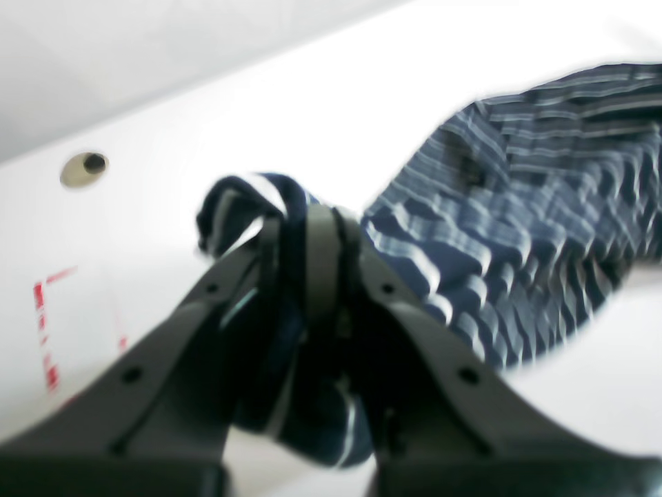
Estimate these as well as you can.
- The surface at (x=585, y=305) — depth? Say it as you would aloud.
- Thirty-three centimetres.
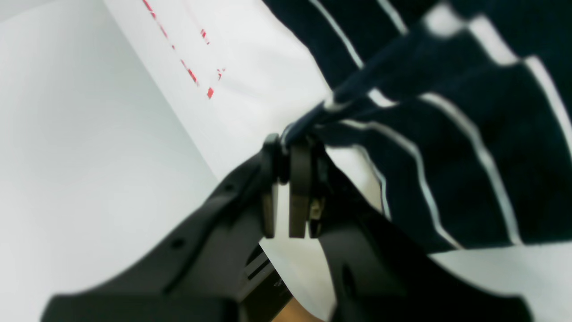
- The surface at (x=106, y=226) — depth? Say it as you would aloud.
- Forty centimetres.
